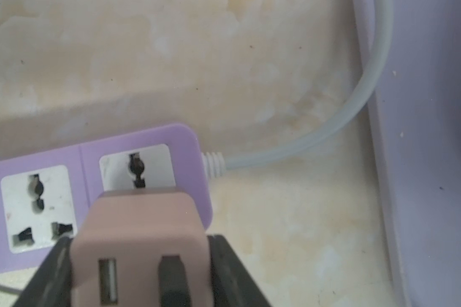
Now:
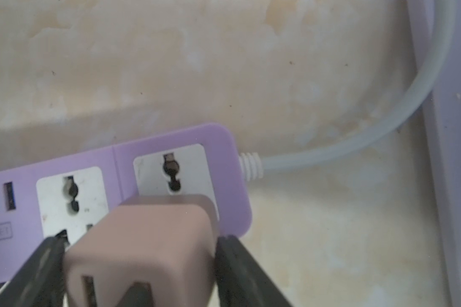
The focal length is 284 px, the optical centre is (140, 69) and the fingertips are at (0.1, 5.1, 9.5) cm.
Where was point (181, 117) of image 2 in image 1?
[150, 102]
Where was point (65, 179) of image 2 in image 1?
[30, 177]
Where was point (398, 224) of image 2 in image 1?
[345, 189]
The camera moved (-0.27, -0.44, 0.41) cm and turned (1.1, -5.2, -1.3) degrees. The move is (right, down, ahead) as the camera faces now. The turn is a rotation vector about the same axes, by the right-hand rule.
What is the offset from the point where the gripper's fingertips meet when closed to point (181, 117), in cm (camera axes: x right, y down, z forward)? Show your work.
Match in image 1: (150, 102)
Lens distortion: small, but non-square pixels can throw off triangulation
Estimated depth ≈ 15.8 cm
Right of the camera ≈ 2.3 cm
Down from the camera ≈ 2.5 cm
Offset = (right, down, depth) − fingertips = (2.3, 2.5, 15.8) − (0.1, 5.1, 9.5) = (2.2, -2.6, 6.3) cm
If I closed now, would that point be between the fingertips? no
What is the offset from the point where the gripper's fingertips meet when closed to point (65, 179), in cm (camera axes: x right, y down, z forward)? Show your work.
Match in image 1: (30, 177)
Lens distortion: small
Without the rotation = (30, 177) rotated by (-1.1, 5.2, 1.3) degrees = (56, 178)
Disparity in x = 56 − 65 = -9 px, too small to triangulate
Estimated depth ≈ 12.6 cm
Right of the camera ≈ -3.3 cm
Down from the camera ≈ 4.6 cm
Offset = (right, down, depth) − fingertips = (-3.3, 4.6, 12.6) − (0.1, 5.1, 9.5) = (-3.4, -0.5, 3.1) cm
If I closed now, would that point be between the fingertips? no
